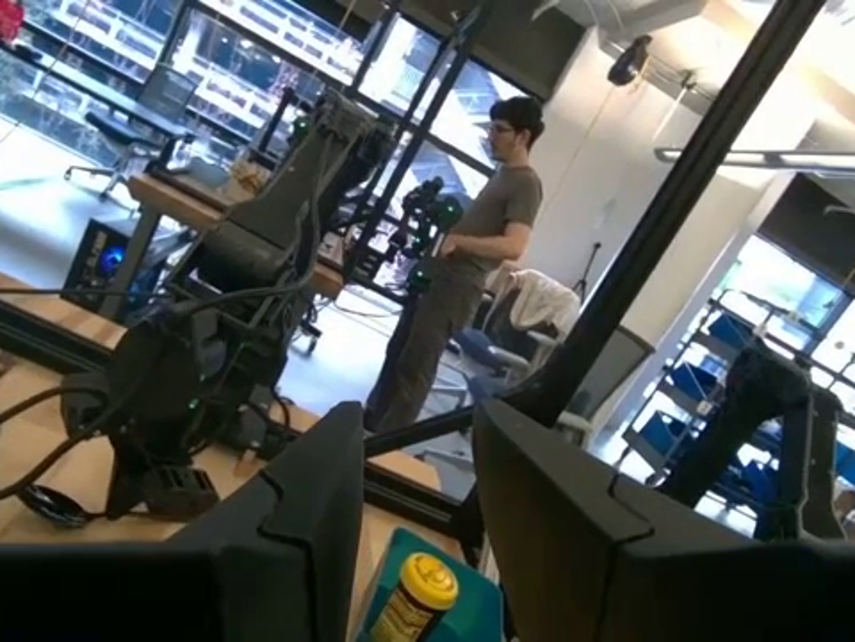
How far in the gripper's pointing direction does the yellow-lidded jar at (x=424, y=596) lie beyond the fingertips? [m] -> 0.259
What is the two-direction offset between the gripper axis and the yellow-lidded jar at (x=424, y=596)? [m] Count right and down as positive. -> 0.029, 0.301
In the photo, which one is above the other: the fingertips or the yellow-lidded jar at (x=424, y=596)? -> the fingertips
